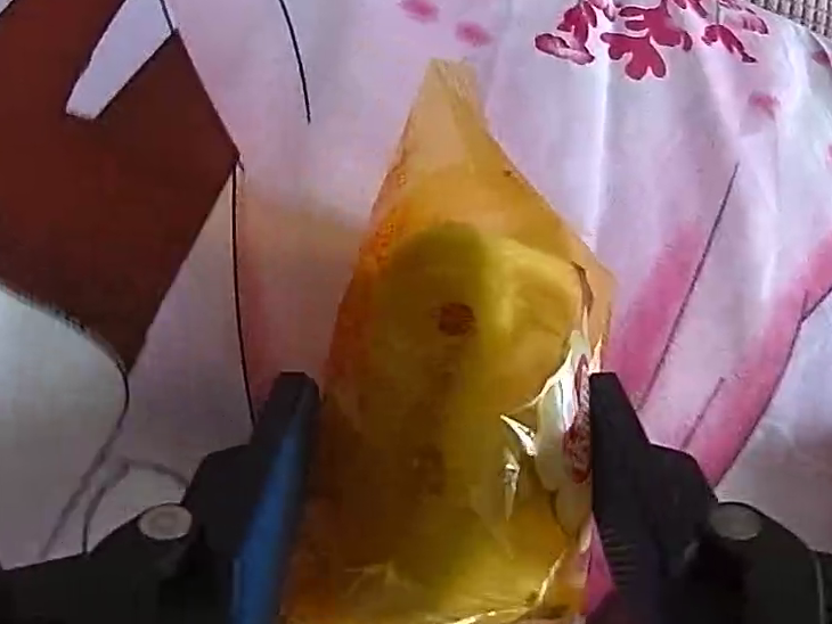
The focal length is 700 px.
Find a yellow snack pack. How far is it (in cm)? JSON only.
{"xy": [441, 548], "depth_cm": 9.8}
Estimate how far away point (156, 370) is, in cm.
12.7
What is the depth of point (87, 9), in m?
0.162
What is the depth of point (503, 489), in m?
0.099
